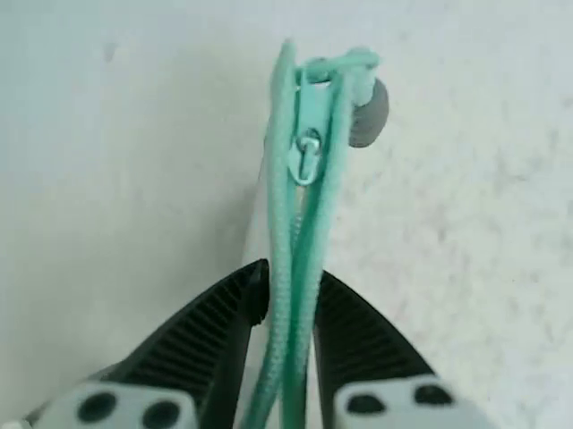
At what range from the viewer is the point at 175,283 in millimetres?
327

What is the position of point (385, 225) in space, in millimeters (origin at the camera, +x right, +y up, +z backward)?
(67, -8, -298)

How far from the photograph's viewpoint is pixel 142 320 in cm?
33.2

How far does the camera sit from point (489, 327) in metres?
0.279

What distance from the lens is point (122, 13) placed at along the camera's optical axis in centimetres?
35.6

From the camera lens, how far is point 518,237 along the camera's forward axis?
280mm

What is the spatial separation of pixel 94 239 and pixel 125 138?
0.090 m

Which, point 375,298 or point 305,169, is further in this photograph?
point 375,298

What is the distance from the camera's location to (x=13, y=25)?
38.2cm

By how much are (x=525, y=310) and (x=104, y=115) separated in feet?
1.198

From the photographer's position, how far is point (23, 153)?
36.8 centimetres

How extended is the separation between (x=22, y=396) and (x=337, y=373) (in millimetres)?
370

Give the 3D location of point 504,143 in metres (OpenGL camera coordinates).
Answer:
(0.148, 0.050, -0.286)

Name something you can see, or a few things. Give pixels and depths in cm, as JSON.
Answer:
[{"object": "zip slider", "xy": [309, 147], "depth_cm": 12.7}]

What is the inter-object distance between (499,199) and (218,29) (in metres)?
0.256

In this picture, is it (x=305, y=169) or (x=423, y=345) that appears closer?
(x=305, y=169)

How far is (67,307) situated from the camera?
345 millimetres
